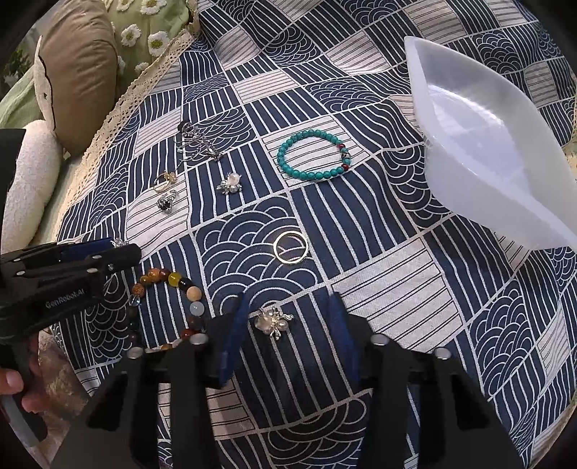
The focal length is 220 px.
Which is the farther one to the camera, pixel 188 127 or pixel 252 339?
pixel 188 127

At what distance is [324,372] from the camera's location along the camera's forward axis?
0.11 m

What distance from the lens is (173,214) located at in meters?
0.17

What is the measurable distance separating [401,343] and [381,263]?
0.05 metres

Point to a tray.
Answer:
(487, 152)

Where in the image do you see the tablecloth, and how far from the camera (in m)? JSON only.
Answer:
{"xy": [379, 289], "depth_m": 0.125}

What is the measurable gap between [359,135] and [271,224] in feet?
0.38

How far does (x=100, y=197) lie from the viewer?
0.646 feet

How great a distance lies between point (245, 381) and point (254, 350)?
0.02 meters

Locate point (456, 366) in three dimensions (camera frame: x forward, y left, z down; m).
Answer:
(0.051, -0.059, 0.044)

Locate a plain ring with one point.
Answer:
(290, 248)

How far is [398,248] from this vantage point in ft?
0.44

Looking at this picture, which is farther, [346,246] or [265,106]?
[265,106]

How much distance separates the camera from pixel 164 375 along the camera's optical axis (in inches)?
2.31

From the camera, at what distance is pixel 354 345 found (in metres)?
0.07

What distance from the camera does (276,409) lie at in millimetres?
104

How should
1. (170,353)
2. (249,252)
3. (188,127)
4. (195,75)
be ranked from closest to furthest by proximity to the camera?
(170,353) → (249,252) → (188,127) → (195,75)

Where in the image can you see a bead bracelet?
(314, 159)

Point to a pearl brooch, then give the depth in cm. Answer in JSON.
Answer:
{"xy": [272, 321], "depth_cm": 12.5}

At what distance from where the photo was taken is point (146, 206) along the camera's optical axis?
0.17 meters

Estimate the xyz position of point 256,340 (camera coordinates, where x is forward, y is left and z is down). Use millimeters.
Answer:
(123, 18, 60)

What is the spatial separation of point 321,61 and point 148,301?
0.37 metres
